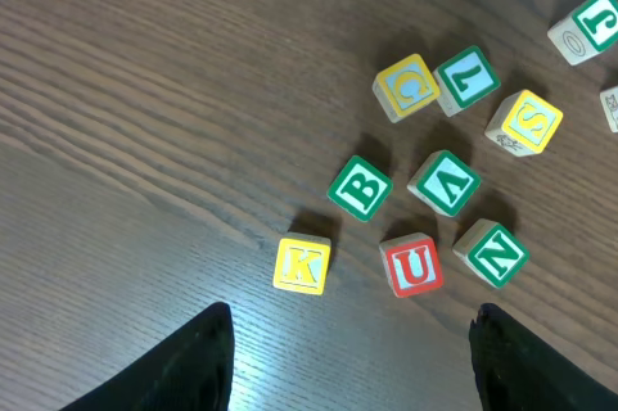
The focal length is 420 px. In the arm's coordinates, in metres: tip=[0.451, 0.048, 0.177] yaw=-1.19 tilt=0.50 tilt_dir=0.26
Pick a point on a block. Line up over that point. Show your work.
Block: at (596, 25)
Where the gripper would land: (330, 247)
Error right in the picture ~ 0.162 m
Error up in the picture ~ 0.138 m
Picture right, in the arm's axes = (cos(yaw), sin(yaw)) = (cos(-1.19), sin(-1.19)) = (0.372, -0.928)
Picture up, in the arm's axes = (-sin(yaw), cos(yaw)) = (0.928, 0.372)
Move = error right * picture right + error up * picture up = 0.162 * (0.372, -0.928) + 0.138 * (0.928, 0.372) = (0.188, -0.099) m
Target = tip + move = (0.451, 0.048) + (0.188, -0.099) = (0.639, -0.051) m
Distance to move = sqrt(0.188**2 + (-0.099)**2) = 0.212 m
Lined up already (within 0.02 m)? 0.212 >= 0.02, so no
